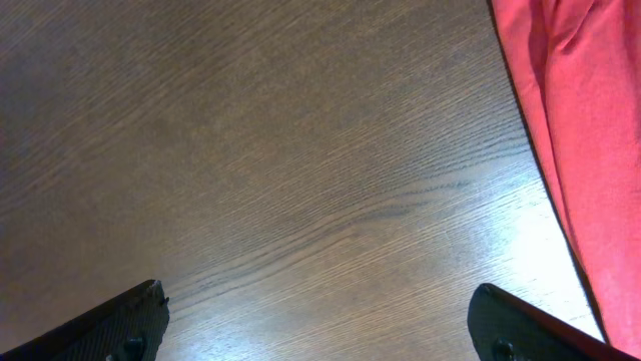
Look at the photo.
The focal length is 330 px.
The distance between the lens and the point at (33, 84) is 27.7 cm.
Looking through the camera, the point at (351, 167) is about 26.2 cm away.
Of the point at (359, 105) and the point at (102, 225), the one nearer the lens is the point at (359, 105).
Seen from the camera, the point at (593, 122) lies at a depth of 21.9 cm.
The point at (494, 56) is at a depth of 22.7 cm.
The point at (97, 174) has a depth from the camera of 29.3 cm.
